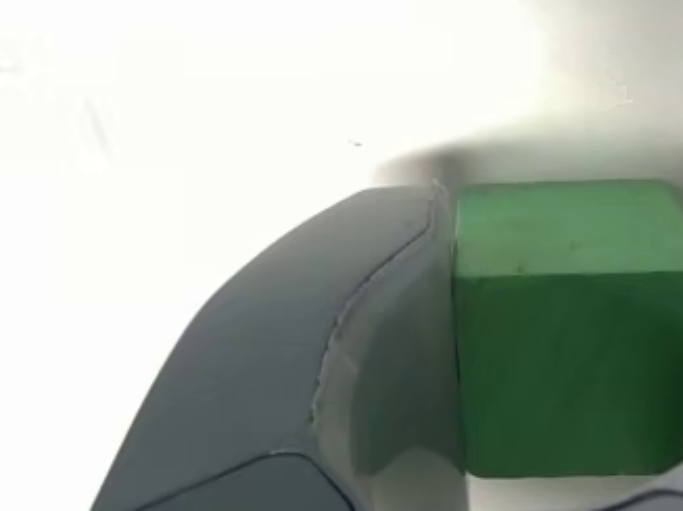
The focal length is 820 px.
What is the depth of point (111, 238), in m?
0.170
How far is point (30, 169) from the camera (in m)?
0.165
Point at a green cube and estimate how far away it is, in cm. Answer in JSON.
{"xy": [579, 276], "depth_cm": 11.8}
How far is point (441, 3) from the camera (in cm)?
14.6
